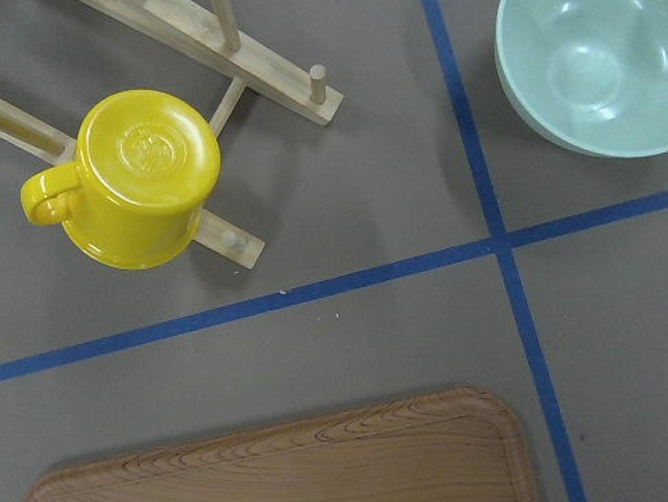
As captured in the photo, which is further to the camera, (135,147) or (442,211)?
(442,211)

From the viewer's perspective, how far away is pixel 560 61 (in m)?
0.390

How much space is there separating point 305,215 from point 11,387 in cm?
20.9

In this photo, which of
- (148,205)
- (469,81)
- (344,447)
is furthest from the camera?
(469,81)

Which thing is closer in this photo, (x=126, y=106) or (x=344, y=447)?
(x=126, y=106)

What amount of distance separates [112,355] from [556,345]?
267 mm

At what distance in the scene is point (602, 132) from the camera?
14.83 inches

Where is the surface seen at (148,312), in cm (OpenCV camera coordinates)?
(-11.4, 3.8, 39.0)

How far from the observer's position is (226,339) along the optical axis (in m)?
0.390

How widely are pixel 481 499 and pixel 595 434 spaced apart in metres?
0.079

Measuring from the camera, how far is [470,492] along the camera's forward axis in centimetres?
37.1

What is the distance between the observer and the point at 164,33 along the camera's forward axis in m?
0.384

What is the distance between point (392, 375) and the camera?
0.389 meters

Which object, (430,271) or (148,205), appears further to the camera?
(430,271)

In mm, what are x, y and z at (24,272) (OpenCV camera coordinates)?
(-193, 13, 390)

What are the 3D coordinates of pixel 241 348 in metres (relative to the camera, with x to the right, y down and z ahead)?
(-0.056, 0.059, 0.389)

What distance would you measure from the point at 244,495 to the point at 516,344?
18.2 centimetres

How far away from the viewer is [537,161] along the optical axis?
39.7 centimetres

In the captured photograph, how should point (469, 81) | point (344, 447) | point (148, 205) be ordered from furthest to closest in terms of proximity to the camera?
point (469, 81)
point (344, 447)
point (148, 205)

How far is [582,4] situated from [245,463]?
1.096 feet

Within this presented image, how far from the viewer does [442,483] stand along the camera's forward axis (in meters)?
0.371

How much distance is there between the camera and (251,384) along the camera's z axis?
1.272ft

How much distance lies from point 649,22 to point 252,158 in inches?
9.66
